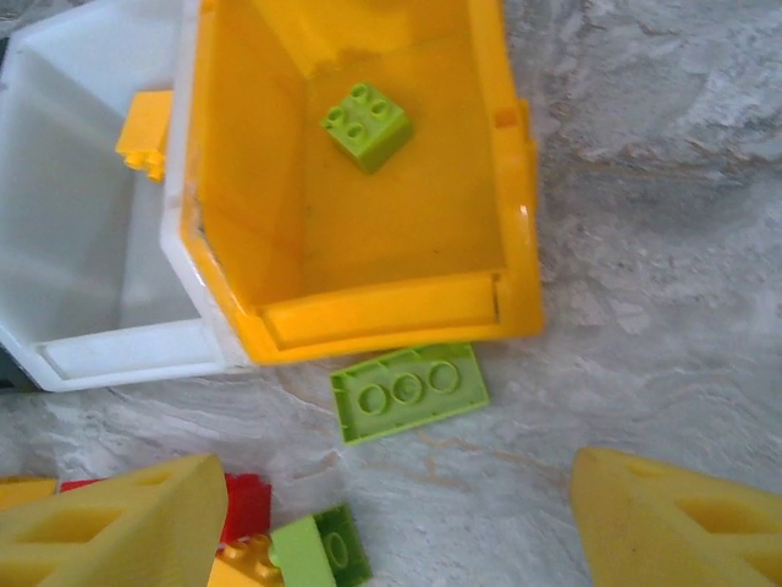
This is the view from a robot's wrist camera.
Operator: The orange-yellow lego at pixel (144, 133) is where the orange bin at pixel (403, 316) has to end up. Which way does it move, left or right?
A) left B) right
Robot: A) left
Operator: Judging by depth from the camera, is the orange-yellow lego at pixel (144, 133) closer or farther than the orange bin at pixel (403, 316)?
A) closer B) farther
Robot: B) farther
Operator: What horizontal direction, left or right, takes the white bin at pixel (86, 245) to the flat green lego at pixel (409, 389) in this picture?
A) right B) left
Robot: A) right
Operator: Assess: does a 0.051 meters forward motion of the gripper take the fingertips past the flat green lego at pixel (409, 389)?
A) Yes B) No
Robot: B) No
